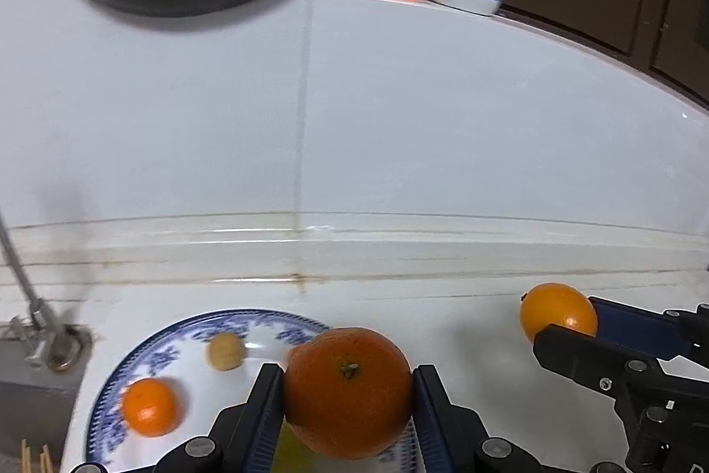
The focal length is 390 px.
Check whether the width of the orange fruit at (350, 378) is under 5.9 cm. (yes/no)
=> yes
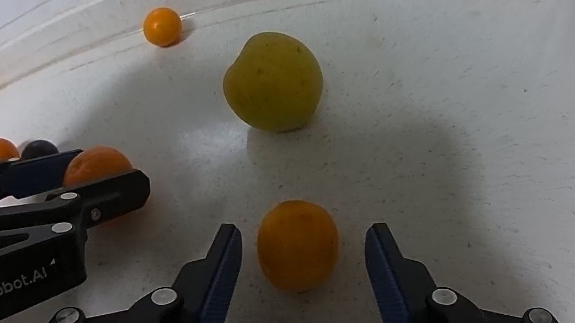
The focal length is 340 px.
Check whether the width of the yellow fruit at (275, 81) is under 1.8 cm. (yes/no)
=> no
